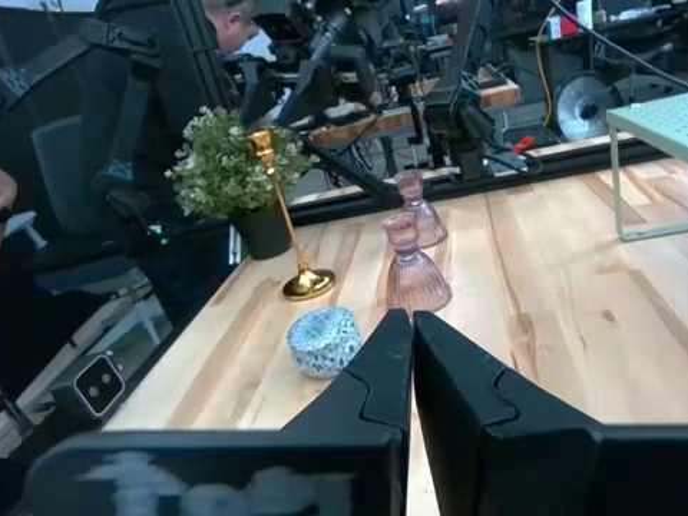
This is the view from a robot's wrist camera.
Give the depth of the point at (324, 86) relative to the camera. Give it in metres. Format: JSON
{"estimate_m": 0.513}
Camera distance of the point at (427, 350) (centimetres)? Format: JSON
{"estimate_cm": 8.7}
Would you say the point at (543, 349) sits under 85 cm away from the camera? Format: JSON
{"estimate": true}
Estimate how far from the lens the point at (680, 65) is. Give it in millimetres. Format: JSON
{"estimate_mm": 4021}
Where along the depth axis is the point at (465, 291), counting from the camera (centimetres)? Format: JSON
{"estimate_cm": 47.7}
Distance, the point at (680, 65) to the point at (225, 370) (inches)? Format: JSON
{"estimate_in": 201.9}
